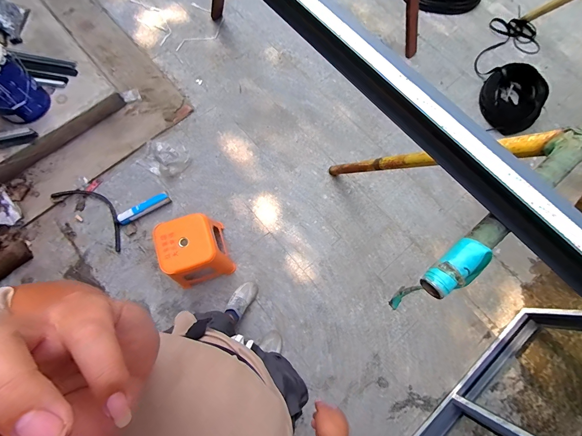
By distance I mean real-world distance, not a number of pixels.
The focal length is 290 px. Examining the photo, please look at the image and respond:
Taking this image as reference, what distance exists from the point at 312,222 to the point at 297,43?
130.9 centimetres

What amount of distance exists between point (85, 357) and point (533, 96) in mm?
2508

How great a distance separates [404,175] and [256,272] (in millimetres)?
1067

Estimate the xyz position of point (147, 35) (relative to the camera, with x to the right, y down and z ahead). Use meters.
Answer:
(-1.000, -1.277, 2.013)

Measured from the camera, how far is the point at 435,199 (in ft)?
5.734

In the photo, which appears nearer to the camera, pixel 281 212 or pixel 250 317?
pixel 250 317

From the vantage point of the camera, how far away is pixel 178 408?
0.306 metres

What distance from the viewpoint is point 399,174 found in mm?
1780

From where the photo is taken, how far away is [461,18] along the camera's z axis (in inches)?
85.58

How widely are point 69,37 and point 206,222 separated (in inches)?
71.88

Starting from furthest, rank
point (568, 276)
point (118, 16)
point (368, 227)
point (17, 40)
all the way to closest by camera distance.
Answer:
1. point (118, 16)
2. point (17, 40)
3. point (368, 227)
4. point (568, 276)

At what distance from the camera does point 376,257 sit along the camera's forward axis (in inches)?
64.58

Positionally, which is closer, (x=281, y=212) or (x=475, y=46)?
(x=281, y=212)

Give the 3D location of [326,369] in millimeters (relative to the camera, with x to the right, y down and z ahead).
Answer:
(179, 771, 1461)

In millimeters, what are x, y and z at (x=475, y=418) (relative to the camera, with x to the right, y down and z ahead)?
(798, 868, 1245)

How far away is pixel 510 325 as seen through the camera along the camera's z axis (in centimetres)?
152.0

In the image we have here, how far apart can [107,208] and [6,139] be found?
2.102 feet

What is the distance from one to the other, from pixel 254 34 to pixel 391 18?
1.024 metres

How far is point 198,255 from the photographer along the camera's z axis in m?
1.324

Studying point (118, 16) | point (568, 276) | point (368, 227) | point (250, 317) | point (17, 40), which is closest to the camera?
point (568, 276)

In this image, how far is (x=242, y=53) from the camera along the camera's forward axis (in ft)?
6.736

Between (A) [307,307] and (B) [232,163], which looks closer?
(A) [307,307]

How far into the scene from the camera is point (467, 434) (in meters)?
1.404
